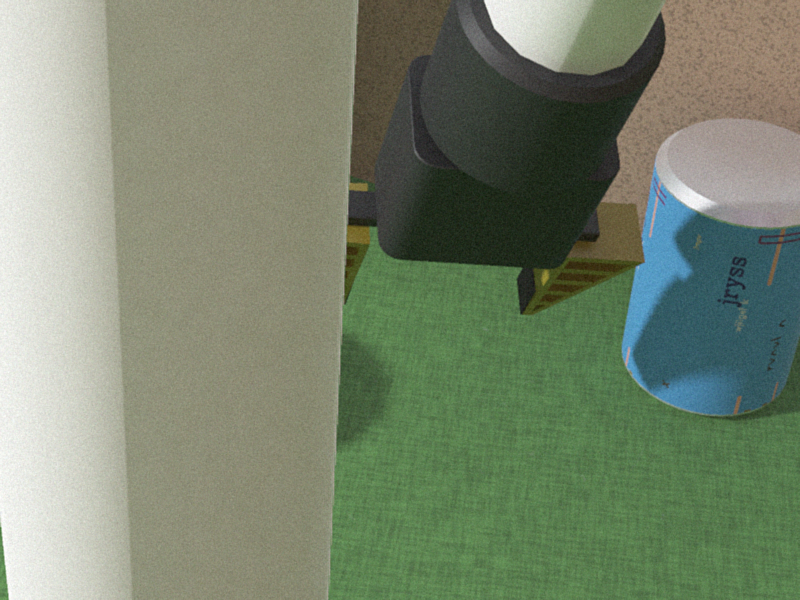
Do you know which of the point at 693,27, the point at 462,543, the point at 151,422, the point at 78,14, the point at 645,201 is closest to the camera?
the point at 78,14

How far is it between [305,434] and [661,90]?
472 mm

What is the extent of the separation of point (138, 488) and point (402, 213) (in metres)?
0.289

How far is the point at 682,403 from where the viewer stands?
0.607m

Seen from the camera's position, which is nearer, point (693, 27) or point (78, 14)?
point (78, 14)

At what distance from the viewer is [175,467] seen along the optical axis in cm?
17.5

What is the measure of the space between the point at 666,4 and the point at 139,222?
18.93 inches

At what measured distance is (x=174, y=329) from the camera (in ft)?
0.542

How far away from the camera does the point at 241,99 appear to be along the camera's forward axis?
0.503 feet

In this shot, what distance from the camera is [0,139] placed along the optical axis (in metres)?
0.158

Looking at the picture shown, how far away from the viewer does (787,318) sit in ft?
1.901

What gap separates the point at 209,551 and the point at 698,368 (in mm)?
436

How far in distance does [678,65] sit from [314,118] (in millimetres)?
479

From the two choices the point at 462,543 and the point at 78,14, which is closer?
the point at 78,14

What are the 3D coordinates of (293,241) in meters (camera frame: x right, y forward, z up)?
(-0.013, 0.167, 0.007)

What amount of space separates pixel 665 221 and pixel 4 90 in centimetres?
43.9

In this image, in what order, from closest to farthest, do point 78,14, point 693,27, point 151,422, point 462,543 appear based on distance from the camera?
point 78,14
point 151,422
point 462,543
point 693,27

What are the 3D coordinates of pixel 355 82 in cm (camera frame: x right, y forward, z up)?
(-2.2, 70.4, 10.8)

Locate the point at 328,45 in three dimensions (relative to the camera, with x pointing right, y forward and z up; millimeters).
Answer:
(-8, 160, 29)

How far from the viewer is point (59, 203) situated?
15.8 cm

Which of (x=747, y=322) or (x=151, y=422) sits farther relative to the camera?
(x=747, y=322)

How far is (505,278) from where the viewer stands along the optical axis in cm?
68.1

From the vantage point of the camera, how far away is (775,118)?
60.9 cm
